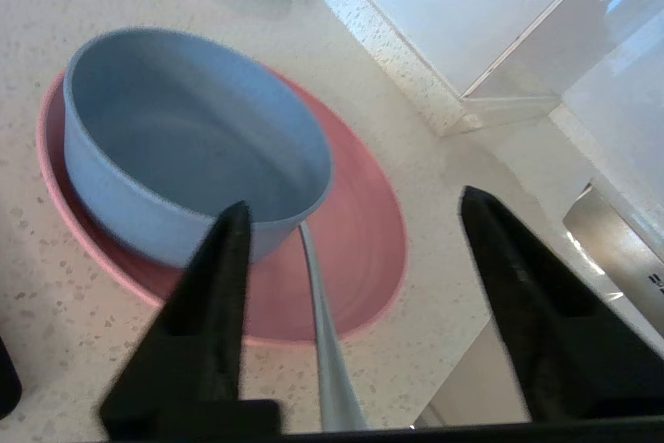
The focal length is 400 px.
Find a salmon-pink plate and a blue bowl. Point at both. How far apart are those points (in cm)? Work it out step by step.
Salmon-pink plate: pixel (358, 229), depth ≈ 25.0 cm
Blue bowl: pixel (194, 136), depth ≈ 22.6 cm
Gap in the image plane ≈ 10.8 cm
Depth gap = 25.0 - 22.6 = 2.4 cm
Straight-line distance = sqrt(gap in the image plane^2 + depth gap^2) = sqrt(10.8^2 + 2.4^2) = 11.1 cm
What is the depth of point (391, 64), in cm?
47.7
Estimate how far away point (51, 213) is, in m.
0.179
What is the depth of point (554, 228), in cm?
48.3
